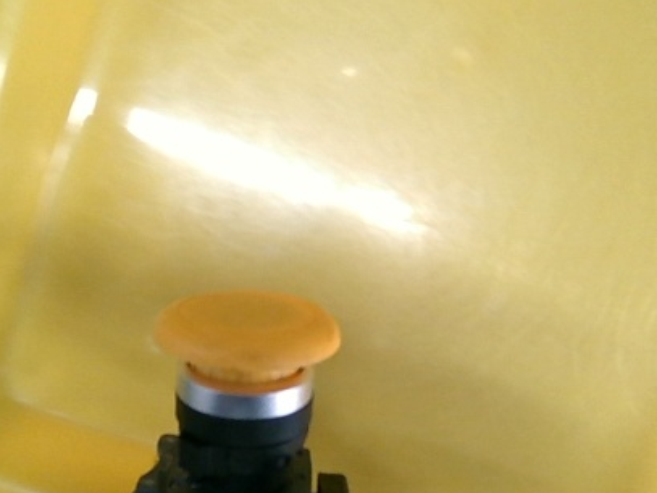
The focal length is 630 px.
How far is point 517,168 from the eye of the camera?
19.9 cm

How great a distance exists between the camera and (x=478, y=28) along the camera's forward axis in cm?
19.7

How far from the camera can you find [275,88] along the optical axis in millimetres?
192

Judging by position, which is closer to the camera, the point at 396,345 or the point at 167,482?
the point at 167,482

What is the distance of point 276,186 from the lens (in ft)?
0.63

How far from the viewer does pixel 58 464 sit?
0.17m

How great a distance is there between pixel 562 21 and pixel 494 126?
0.04 meters

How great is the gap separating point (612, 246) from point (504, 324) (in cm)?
4.2

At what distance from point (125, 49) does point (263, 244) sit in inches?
2.84

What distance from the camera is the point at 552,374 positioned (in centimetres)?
20.2

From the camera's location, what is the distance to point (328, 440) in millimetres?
196

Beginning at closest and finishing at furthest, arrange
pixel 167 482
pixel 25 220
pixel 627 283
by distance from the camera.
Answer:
pixel 167 482 < pixel 25 220 < pixel 627 283

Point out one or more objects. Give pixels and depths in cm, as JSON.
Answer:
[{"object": "orange-capped button", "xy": [244, 375], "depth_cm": 12.8}]

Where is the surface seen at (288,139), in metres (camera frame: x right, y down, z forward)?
(-0.013, -0.032, 0.193)

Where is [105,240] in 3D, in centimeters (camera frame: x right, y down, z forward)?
(-6.9, -0.2, 18.9)

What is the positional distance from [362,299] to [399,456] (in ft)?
0.17

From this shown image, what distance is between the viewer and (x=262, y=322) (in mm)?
139
